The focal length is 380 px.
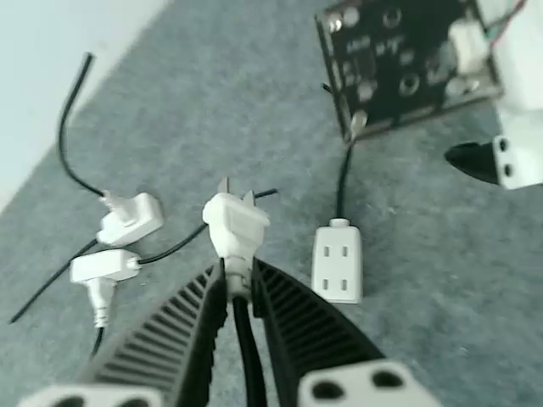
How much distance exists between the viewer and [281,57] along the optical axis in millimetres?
354

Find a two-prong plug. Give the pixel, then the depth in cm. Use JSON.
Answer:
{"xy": [235, 222], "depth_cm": 13.7}

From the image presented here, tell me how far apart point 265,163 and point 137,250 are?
0.14m

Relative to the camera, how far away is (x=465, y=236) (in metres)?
0.24

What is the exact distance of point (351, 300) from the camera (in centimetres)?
24.0

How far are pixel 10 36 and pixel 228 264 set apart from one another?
37.3cm

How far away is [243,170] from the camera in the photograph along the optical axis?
12.77 inches

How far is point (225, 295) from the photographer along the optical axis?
0.12 meters

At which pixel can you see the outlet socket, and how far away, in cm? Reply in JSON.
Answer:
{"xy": [338, 264], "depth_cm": 24.9}

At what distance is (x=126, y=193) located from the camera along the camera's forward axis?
0.37 meters

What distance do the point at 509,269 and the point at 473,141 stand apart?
8.8cm

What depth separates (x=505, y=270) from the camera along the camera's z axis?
23.0 centimetres

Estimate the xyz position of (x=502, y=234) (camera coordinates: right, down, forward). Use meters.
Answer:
(0.143, 0.018, 0.236)

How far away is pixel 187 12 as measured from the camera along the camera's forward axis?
0.43 m

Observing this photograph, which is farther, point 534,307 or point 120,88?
point 120,88

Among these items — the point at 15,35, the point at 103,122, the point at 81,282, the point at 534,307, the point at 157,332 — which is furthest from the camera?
the point at 103,122

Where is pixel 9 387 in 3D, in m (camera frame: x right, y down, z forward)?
(-0.234, 0.164, 0.341)

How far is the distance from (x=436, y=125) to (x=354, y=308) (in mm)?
142

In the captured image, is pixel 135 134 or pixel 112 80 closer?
pixel 135 134
